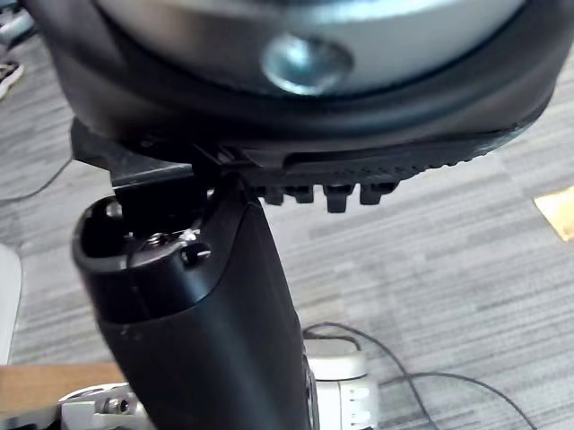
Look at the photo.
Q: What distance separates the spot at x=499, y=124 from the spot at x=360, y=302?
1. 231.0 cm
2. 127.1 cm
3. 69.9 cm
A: 3
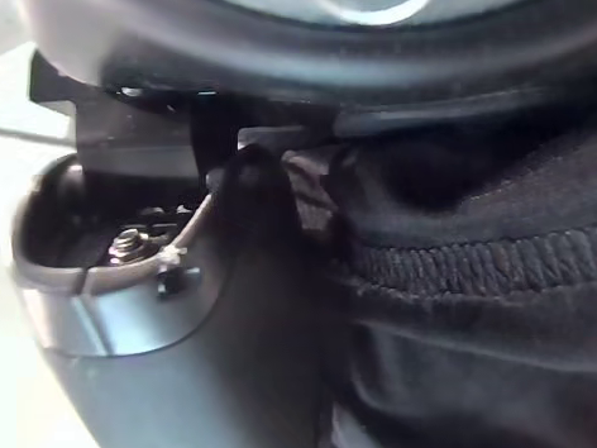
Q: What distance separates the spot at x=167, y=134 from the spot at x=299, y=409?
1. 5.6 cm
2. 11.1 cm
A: 1
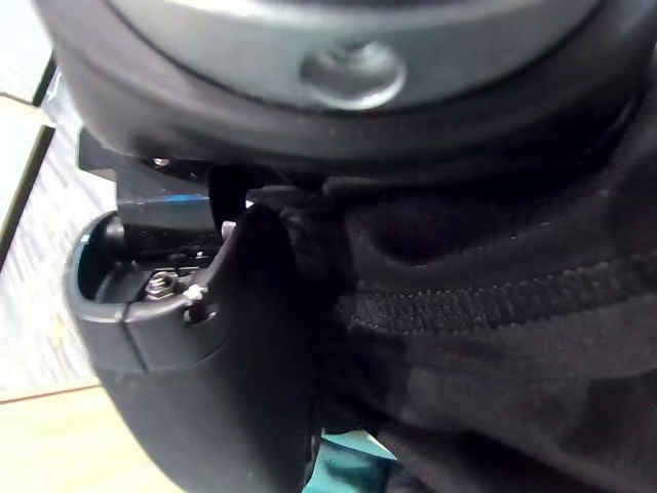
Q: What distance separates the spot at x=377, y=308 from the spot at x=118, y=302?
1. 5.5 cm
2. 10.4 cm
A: 1
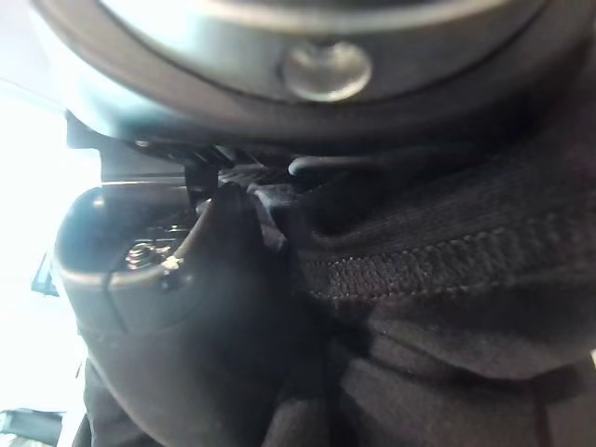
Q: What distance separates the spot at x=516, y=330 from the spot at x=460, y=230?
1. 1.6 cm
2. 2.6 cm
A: 2
